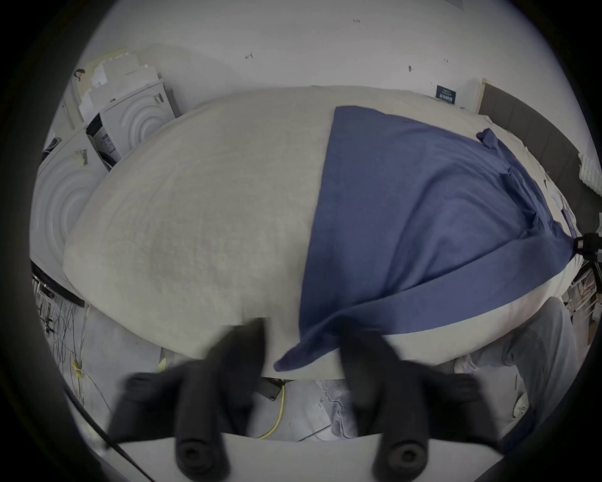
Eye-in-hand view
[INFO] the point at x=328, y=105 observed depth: 387 mm
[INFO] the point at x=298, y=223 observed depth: 171 mm
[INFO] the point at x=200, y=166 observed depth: 256 mm
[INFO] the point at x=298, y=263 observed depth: 151 mm
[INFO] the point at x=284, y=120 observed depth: 334 mm
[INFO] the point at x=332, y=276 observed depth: 144 mm
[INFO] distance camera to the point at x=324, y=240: 161 mm
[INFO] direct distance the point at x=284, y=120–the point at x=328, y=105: 159 mm
